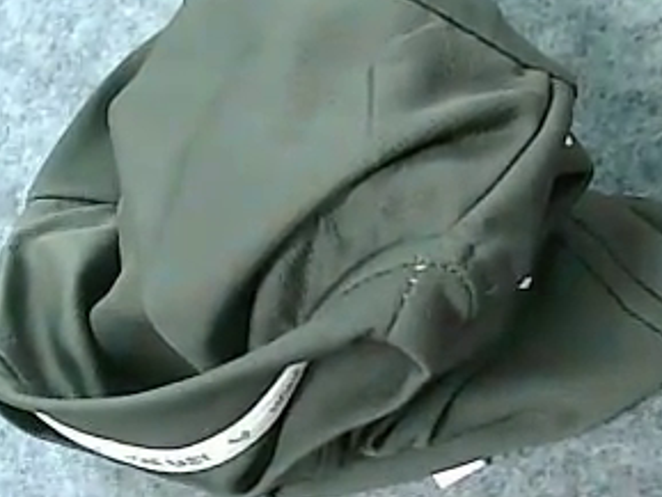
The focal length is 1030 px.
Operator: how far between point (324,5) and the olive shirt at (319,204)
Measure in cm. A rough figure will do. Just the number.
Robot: 4
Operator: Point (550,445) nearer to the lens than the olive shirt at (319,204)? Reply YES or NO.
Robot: NO
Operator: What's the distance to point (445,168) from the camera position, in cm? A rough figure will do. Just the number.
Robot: 20
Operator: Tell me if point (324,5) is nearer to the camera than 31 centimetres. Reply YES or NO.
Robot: YES
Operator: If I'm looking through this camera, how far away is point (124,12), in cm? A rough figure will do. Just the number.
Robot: 36
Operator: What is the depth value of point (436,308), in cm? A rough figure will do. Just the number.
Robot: 18
